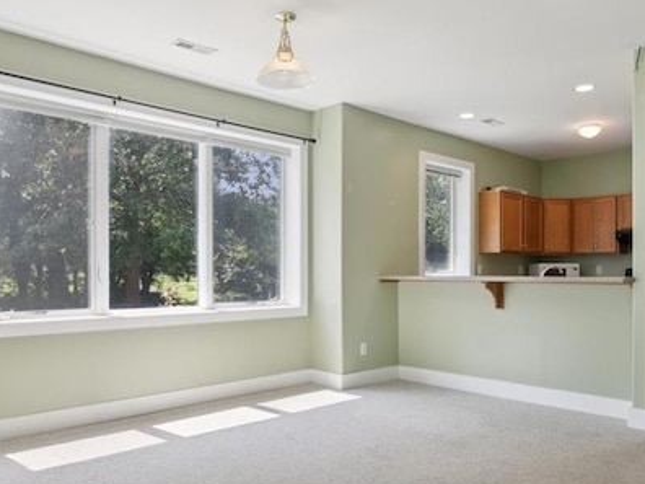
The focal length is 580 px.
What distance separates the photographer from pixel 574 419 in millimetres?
4056

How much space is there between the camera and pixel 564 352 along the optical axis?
4.44 m

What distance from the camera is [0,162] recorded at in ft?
13.4

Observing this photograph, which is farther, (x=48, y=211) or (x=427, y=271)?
(x=427, y=271)

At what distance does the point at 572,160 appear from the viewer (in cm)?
787

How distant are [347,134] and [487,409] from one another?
2794mm

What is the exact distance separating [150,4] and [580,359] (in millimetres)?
3877

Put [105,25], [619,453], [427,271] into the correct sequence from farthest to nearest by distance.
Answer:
[427,271], [105,25], [619,453]

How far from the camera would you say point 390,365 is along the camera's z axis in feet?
18.9

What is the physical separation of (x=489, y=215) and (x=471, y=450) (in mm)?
4097

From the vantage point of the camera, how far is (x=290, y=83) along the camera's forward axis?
345cm

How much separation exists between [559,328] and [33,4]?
4.24 meters

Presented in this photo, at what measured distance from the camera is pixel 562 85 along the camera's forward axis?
4823 mm

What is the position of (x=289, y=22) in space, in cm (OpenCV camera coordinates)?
(-20, -136, 374)

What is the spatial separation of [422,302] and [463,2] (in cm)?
296

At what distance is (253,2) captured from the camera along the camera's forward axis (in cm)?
351

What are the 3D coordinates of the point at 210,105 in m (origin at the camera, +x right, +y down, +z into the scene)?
(-0.92, -1.14, 5.06)

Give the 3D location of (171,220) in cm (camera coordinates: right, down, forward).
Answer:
(-122, -16, 490)

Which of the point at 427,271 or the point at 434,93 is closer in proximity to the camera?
the point at 434,93

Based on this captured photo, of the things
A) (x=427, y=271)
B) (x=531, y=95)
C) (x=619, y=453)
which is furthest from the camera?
(x=427, y=271)

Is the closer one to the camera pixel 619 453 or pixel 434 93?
pixel 619 453

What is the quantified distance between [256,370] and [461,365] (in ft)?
6.18

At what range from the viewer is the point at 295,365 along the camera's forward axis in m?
5.55
